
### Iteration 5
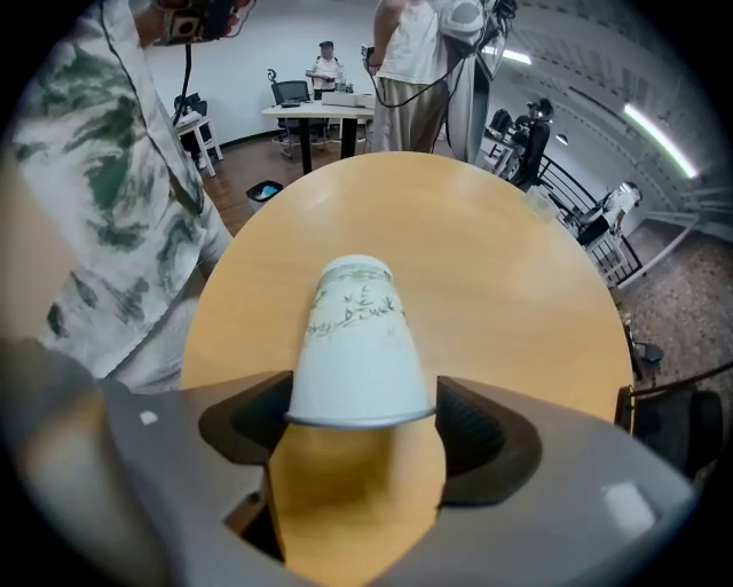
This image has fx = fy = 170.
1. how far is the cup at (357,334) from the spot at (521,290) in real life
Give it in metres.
0.235 meters
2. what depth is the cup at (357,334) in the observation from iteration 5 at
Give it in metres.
0.076 meters

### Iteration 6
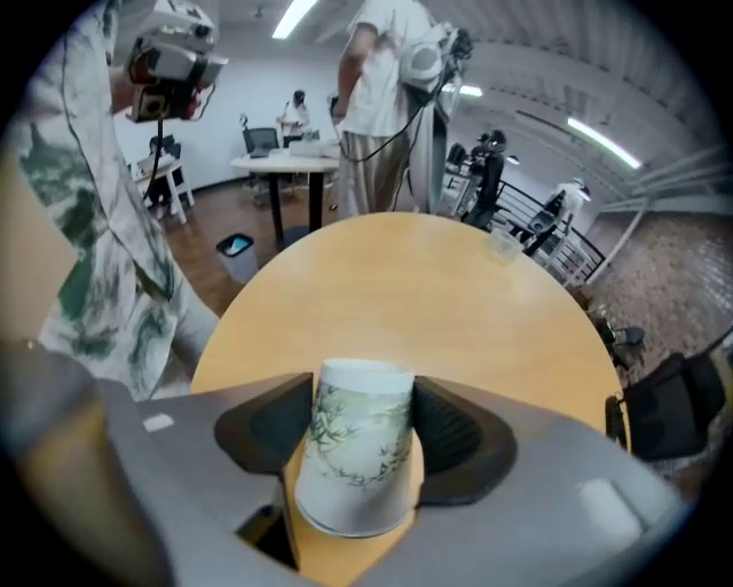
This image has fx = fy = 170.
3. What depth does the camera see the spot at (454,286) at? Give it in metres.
0.295 meters
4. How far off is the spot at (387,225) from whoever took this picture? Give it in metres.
0.410 meters
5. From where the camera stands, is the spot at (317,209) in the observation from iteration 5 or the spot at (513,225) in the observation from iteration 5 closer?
the spot at (317,209) in the observation from iteration 5
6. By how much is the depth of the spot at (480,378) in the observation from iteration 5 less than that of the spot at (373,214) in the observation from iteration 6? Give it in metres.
0.312 meters
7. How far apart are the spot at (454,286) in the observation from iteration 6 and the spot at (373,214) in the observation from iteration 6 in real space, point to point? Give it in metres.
0.276 meters
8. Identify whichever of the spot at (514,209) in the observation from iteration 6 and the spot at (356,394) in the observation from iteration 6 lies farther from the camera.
the spot at (514,209) in the observation from iteration 6
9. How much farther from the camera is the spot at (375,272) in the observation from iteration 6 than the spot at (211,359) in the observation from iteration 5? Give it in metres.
0.177 meters
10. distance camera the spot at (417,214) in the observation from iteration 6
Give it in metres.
0.498 meters
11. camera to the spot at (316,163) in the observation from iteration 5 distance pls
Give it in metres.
1.834 meters
